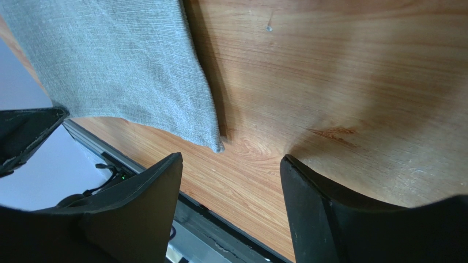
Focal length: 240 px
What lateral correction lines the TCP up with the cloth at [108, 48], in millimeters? left by 102 mm
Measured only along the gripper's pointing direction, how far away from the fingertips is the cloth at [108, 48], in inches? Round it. 4 in
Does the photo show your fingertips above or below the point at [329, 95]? below
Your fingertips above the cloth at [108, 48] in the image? no
